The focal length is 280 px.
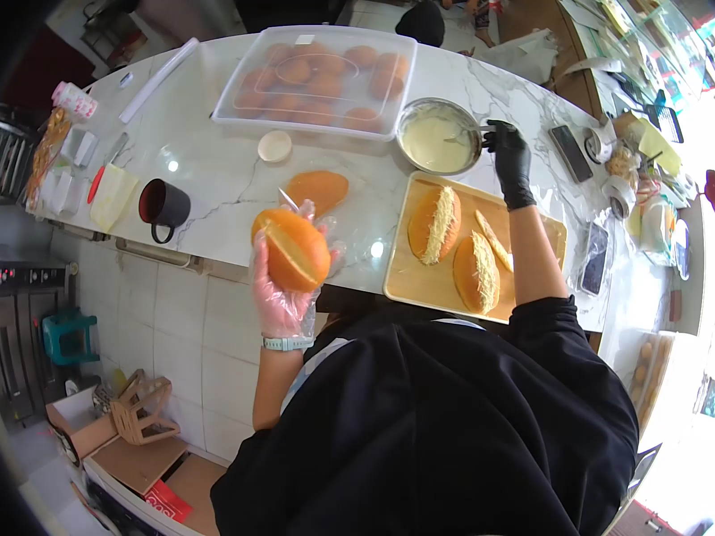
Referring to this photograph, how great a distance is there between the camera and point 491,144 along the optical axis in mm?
375

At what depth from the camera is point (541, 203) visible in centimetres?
43.3

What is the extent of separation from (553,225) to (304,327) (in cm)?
49.2

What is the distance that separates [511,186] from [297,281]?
0.327 m

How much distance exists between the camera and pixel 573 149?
0.457 m

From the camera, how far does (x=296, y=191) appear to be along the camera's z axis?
0.463 meters

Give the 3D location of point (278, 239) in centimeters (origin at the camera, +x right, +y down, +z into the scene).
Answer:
(-10.1, -3.6, 34.1)

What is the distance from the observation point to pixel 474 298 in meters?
0.437

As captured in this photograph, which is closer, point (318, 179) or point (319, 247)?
point (319, 247)

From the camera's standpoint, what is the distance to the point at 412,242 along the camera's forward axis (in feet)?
1.505

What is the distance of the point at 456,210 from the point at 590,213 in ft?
1.257

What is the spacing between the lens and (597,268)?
0.447 metres

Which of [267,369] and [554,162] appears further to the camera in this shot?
[554,162]

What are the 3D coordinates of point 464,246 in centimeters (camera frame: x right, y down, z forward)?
(18.2, -3.8, 44.5)

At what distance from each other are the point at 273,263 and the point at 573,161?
25.84 inches

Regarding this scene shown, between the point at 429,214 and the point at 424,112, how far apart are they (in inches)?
8.48

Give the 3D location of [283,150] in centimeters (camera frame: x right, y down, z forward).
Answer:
(-13.8, -21.4, 46.1)

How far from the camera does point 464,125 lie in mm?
437

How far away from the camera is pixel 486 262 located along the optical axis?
42.7 centimetres

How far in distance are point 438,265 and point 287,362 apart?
293 mm

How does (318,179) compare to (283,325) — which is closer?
(283,325)
